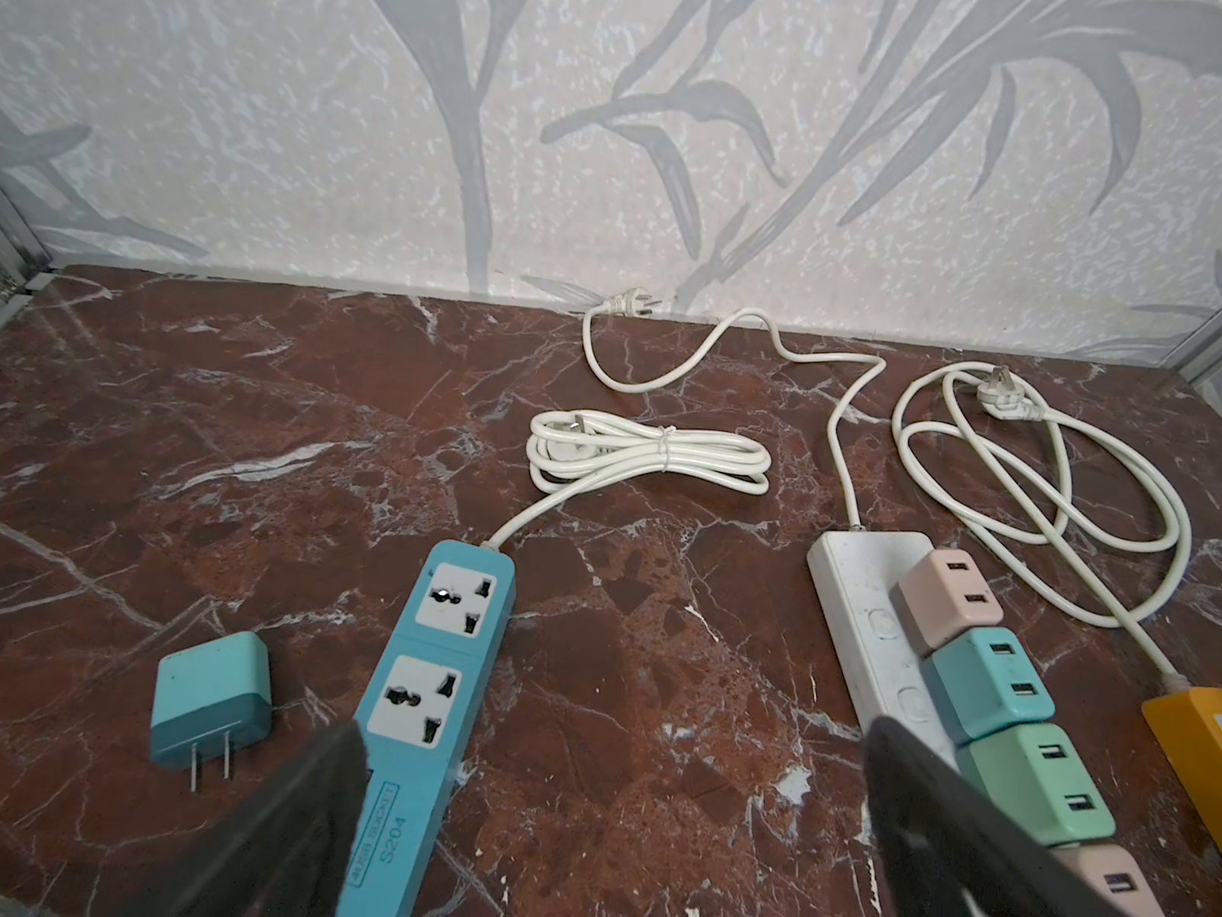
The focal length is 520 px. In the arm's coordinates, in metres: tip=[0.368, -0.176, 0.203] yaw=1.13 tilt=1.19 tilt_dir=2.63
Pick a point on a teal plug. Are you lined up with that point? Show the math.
Teal plug: pixel (211, 695)
Going straight down, the gripper lands at: (543, 867)
Gap right in the image ≈ -0.158 m
Gap up in the image ≈ 0.057 m
Image right, in the arm's axes = (cos(yaw), sin(yaw)) = (cos(1.13), sin(1.13)) = (0.427, 0.904)
Image up, in the arm's axes = (-sin(yaw), cos(yaw)) = (-0.904, 0.427)
Move = gap right × image right + gap up × image up = -0.158 × (0.427, 0.904) + 0.057 × (-0.904, 0.427) = (-0.119, -0.118) m
Target = tip + move = (0.368, -0.176) + (-0.119, -0.118) = (0.249, -0.294) m
Length of the move = √((-0.119)² + (-0.118)²) = 0.168 m
Lined up (within 0.02 m)? 0.168 ≥ 0.02, so no
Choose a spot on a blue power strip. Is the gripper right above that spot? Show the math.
Blue power strip: pixel (425, 689)
Going straight down, the gripper lands at: (543, 867)
Gap right in the image ≈ -0.063 m
Gap up in the image ≈ 0.062 m
Image right, in the arm's axes = (cos(yaw), sin(yaw)) = (cos(1.13), sin(1.13)) = (0.427, 0.904)
Image up, in the arm's axes = (-sin(yaw), cos(yaw)) = (-0.904, 0.427)
Move = gap right × image right + gap up × image up = -0.063 × (0.427, 0.904) + 0.062 × (-0.904, 0.427) = (-0.083, -0.030) m
Target = tip + move = (0.368, -0.176) + (-0.083, -0.030) = (0.285, -0.206) m
Length of the move = √((-0.083)² + (-0.030)²) = 0.088 m
Lined up (within 0.02 m)? 0.088 ≥ 0.02, so no
